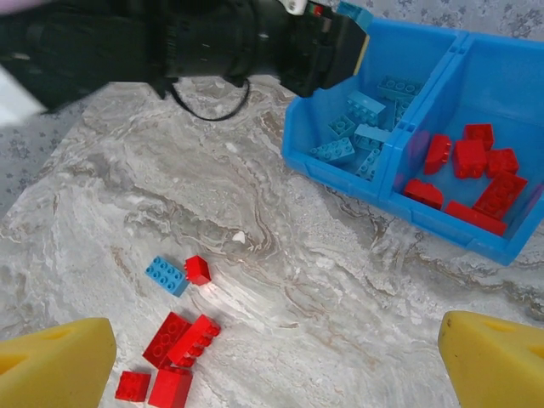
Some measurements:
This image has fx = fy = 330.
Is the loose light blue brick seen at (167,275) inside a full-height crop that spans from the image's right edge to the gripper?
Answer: no
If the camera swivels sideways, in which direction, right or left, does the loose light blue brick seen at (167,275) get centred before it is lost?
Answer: left
